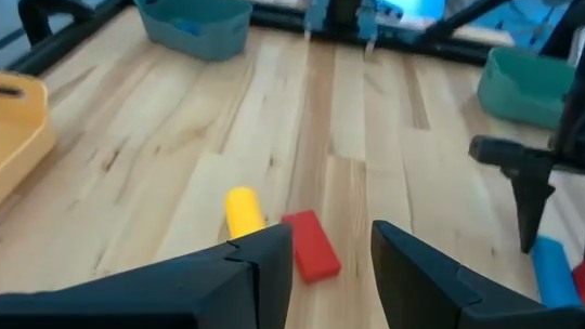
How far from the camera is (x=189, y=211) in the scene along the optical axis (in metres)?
0.314

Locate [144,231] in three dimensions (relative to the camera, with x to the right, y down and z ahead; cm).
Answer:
(-12.4, 5.6, 29.4)

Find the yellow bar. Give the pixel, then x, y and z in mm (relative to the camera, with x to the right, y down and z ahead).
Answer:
(243,210), at (-40, 38, 289)

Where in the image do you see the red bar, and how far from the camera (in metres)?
(311, 246), 0.286 metres

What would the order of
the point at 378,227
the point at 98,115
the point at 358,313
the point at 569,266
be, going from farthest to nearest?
the point at 98,115, the point at 569,266, the point at 358,313, the point at 378,227

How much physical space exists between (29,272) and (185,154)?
0.540 feet

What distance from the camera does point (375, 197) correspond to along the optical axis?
1.163ft

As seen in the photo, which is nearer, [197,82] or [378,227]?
[378,227]

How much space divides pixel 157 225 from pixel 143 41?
34.1cm

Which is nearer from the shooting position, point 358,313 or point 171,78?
point 358,313

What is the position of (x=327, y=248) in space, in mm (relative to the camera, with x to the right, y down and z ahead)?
(29, 69, 287)

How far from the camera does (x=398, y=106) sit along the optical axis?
0.482 metres

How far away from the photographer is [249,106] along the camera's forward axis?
440 mm

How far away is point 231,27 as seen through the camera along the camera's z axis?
1.557ft

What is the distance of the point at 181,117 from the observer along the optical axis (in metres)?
0.410

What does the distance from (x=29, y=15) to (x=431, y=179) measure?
22.98 inches

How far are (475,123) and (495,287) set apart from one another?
471mm

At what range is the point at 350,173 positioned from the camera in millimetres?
375

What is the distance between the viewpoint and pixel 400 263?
0.079 meters
